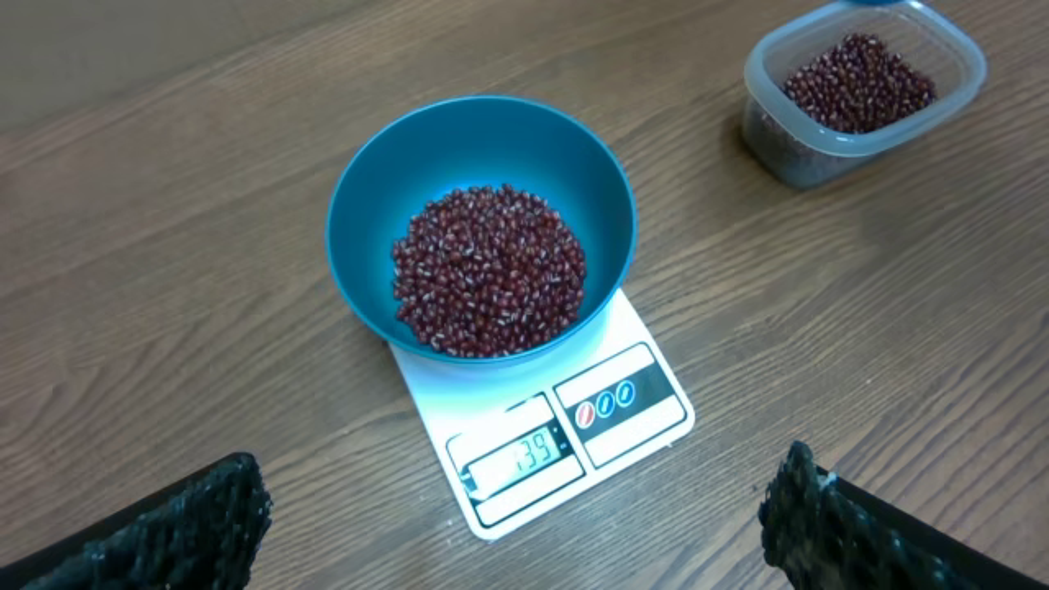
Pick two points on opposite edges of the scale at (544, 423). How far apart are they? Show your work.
Actual size ≈ 15.2 cm
Opposite edges: (435, 447), (655, 344)
Size in the image = √((655 - 435)² + (447 - 344)²) = 243 px
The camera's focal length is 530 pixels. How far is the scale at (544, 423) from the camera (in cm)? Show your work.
Distance = focal length × actual size / size in the image = 530 × 15.2 / 243 = 33.2 cm
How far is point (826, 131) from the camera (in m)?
0.350
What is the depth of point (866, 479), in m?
0.330
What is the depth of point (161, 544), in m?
0.070
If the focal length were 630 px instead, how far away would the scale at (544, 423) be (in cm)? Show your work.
Distance = focal length × actual size / size in the image = 630 × 15.2 / 243 = 39.4 cm
